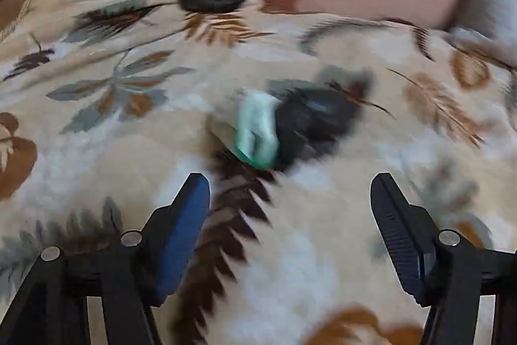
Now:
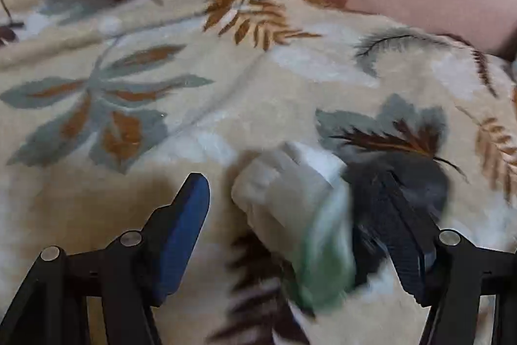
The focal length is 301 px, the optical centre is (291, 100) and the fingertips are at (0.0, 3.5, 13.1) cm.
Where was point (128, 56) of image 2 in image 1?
[136, 61]
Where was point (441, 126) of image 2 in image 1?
[369, 81]
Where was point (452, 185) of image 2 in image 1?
[377, 119]
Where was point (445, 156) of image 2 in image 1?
[371, 100]
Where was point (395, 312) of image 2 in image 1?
[336, 203]
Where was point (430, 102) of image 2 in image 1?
[361, 67]
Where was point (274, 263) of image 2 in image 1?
[240, 168]
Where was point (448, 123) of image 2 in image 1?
[376, 79]
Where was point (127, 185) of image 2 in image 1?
[145, 126]
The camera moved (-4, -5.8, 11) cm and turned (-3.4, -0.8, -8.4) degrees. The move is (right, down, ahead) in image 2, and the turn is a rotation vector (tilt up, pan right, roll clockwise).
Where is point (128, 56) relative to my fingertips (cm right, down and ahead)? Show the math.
Match in image 1: (136, 61)
Lens distortion: too large to triangulate
Depth: about 22.5 cm
Right of the camera: about -13.8 cm
Down from the camera: about -3.7 cm
From the fingertips = (right, down, depth) - fingertips = (-13.8, -3.7, 22.5) - (0.0, 3.5, 13.1) = (-13.8, -7.2, 9.4) cm
If I closed now, would that point be between the fingertips? no
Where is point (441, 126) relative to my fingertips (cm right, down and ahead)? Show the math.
Match in image 1: (369, 81)
Lens distortion: too large to triangulate
Depth: about 28.6 cm
Right of the camera: about 15.7 cm
Down from the camera: about 2.7 cm
From the fingertips = (right, down, depth) - fingertips = (15.7, 2.7, 28.6) - (0.0, 3.5, 13.1) = (15.7, -0.8, 15.5) cm
If I closed now, would that point be between the fingertips? no
